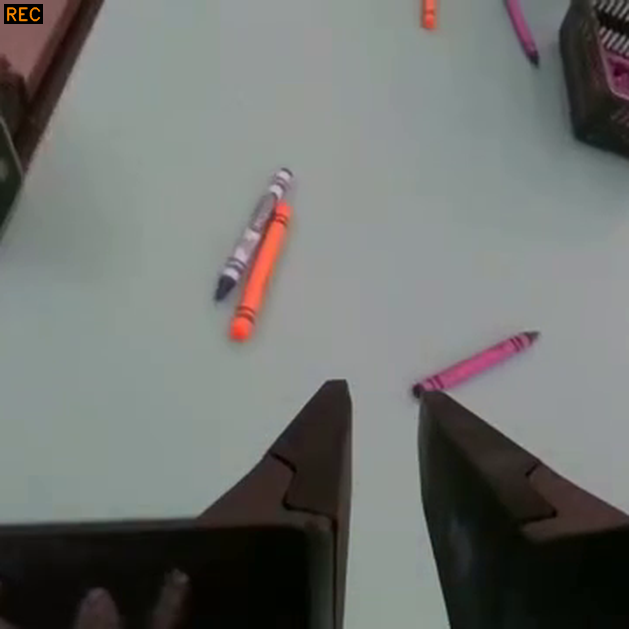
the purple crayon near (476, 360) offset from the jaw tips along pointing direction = 7 inches.
